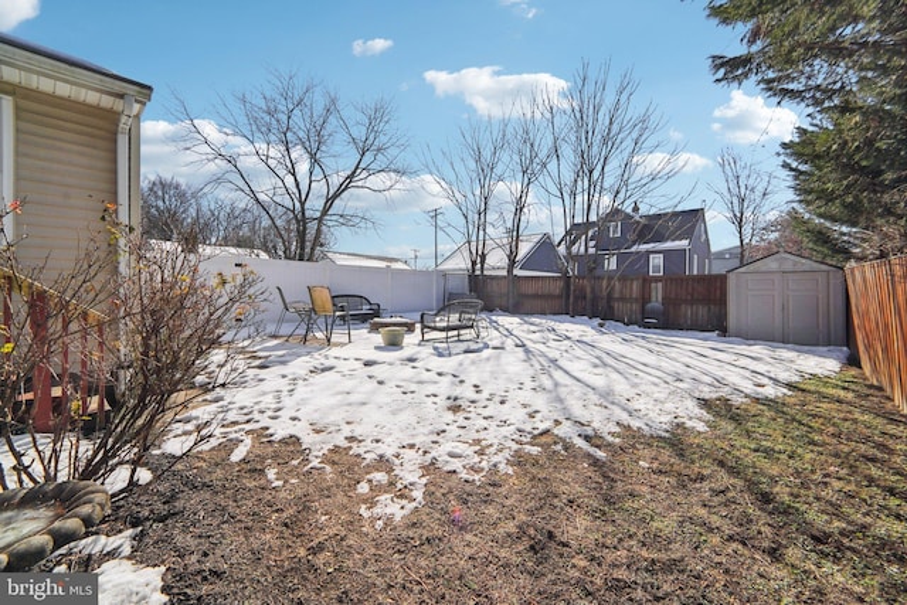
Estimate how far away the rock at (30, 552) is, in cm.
126.8
